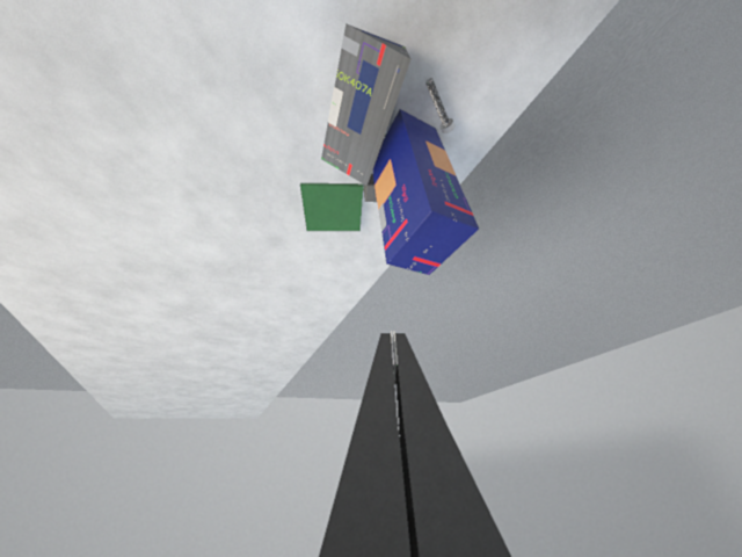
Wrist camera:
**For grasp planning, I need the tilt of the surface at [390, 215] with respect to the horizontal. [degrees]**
90

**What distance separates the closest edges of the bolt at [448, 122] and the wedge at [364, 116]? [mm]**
29

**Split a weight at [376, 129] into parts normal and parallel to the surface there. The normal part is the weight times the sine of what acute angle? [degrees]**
59

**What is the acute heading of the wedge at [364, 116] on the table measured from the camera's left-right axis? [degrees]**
72

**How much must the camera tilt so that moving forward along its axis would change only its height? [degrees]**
55

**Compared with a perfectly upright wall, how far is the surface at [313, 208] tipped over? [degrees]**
90

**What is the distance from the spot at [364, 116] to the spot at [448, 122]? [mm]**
93

